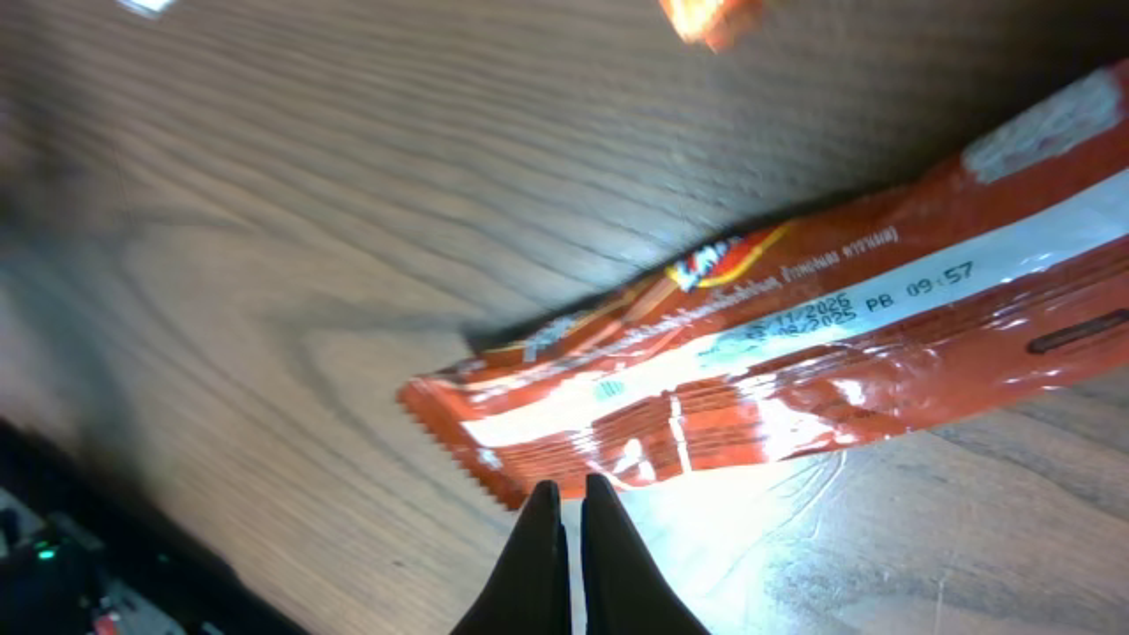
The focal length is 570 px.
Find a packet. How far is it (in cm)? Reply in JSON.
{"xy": [865, 323], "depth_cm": 11.3}
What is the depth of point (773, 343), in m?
0.12
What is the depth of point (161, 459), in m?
0.29
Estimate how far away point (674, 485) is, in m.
0.16
